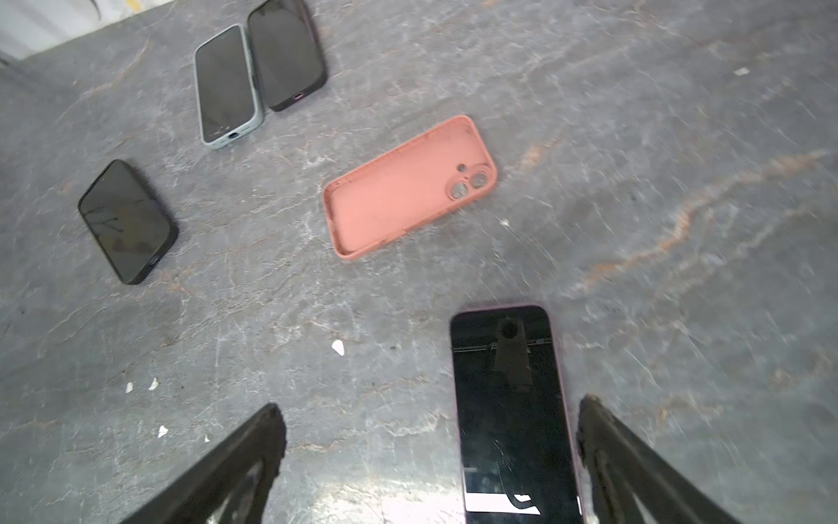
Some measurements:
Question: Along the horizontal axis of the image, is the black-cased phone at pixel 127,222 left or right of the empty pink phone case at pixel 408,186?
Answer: left

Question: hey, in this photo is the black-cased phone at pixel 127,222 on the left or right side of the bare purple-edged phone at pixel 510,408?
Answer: left

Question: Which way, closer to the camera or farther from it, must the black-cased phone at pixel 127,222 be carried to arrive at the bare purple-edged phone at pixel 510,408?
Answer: closer

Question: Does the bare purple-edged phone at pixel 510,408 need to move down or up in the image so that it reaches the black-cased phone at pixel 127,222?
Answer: up

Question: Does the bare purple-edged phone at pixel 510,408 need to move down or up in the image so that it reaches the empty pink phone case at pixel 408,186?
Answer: up

